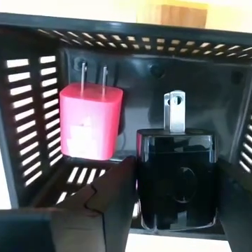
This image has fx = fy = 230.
Does the red charger at (89, 120) lie on the left-hand or right-hand side of the gripper? left
What's the forward offset of the red charger at (89, 120) from the fingertips along the tool axis? In cm, please. Digits only. 2.6
What is the separation between the fingertips and the black charger at (175, 177)? In cm, please. Digits only. 2.2
